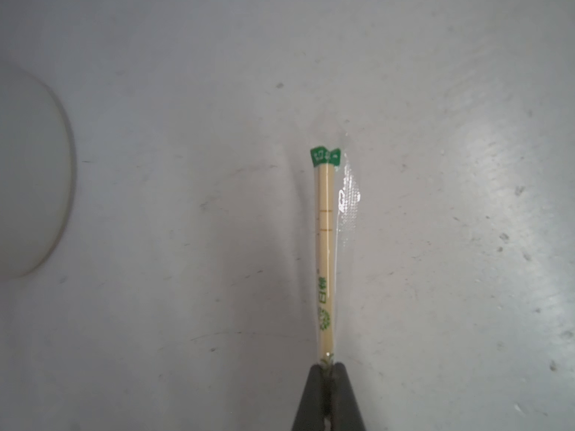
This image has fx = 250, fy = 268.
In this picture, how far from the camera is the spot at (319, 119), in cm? I'd say 13.4 centimetres.
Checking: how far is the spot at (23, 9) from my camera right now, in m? Depth: 0.222 metres.
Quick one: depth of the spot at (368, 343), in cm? Close to 11.9 centimetres.
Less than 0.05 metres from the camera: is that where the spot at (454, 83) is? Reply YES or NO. NO
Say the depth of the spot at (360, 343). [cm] That's 12.0 centimetres.
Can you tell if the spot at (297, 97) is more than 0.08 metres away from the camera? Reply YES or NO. YES
